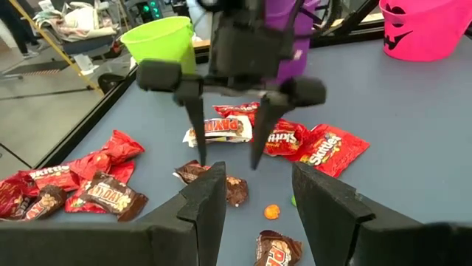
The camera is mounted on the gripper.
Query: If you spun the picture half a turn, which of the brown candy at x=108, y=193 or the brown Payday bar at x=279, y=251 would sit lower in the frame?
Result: the brown candy
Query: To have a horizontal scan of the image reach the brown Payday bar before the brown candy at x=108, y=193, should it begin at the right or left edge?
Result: right
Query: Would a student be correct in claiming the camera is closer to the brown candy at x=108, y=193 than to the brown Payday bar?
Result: no
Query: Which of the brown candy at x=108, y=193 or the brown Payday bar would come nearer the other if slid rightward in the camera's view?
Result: the brown candy
